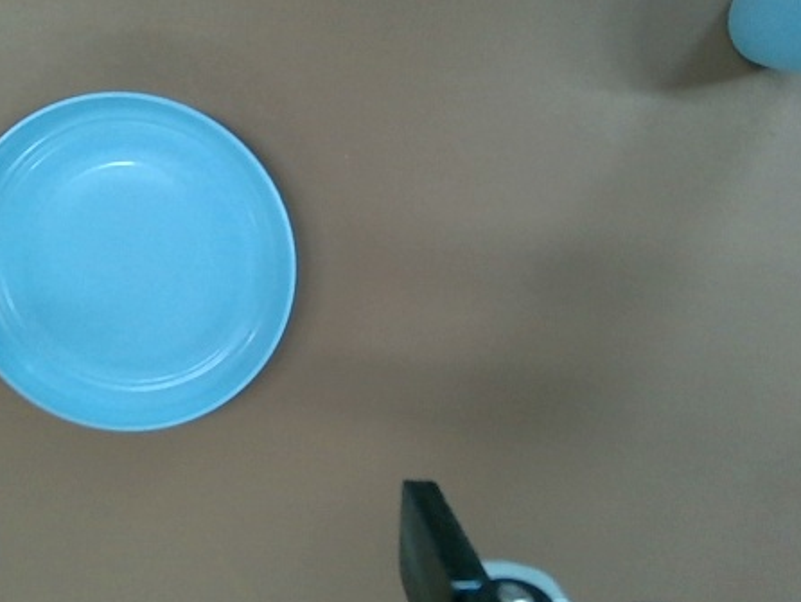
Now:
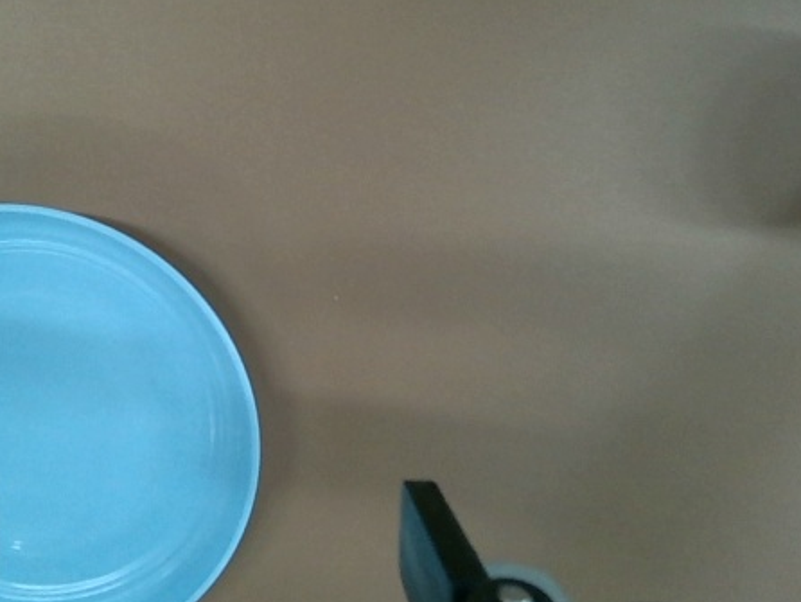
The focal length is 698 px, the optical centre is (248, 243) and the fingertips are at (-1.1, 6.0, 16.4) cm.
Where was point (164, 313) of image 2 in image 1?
[222, 173]
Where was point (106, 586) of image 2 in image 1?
[179, 378]
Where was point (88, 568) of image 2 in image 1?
[167, 365]
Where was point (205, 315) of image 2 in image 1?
[254, 168]
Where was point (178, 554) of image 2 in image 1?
[234, 354]
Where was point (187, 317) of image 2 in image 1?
[240, 174]
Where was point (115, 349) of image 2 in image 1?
[189, 201]
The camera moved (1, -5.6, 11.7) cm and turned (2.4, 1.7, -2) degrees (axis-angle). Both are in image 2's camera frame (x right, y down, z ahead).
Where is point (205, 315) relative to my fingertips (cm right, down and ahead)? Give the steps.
In image 1: (254, 168)
Lens distortion: small
Without the rotation = (254, 168) rotated by (-2.4, -1.7, 2) degrees = (235, 197)
Parallax in y = 197 - 315 = -118 px
Pixels from centre = 197 - 243 = -46 px
Depth = (focal length * move down - pixels from centre * move ahead) / parallax = (698 * (-5.6) - (-46) * 11.7) / (-118) = (-3908.8 - (-538.2)) / (-118) = -3370.6 / (-118) = 28.6 cm
Right of the camera = (x - centre x) * depth / focal length = (205 - 248) * 28.6 / 698 = -1.8 cm
Down from the camera = (y - centre y) * depth / focal length = (315 - 243) * 28.6 / 698 = 3.0 cm
Offset = (right, down, depth) - fingertips = (-1.8, 3.0, 28.6) - (-1.1, 6.0, 16.4) = (-0.7, -3.0, 12.2) cm
Between the fingers? no
